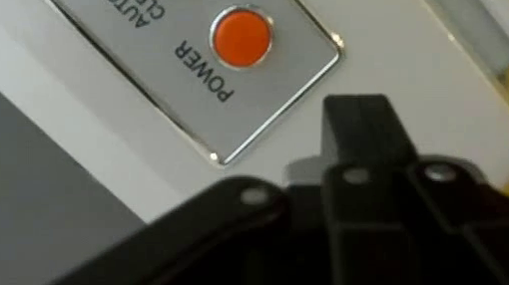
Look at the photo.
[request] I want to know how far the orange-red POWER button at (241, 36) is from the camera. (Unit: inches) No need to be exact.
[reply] That's 8 inches.
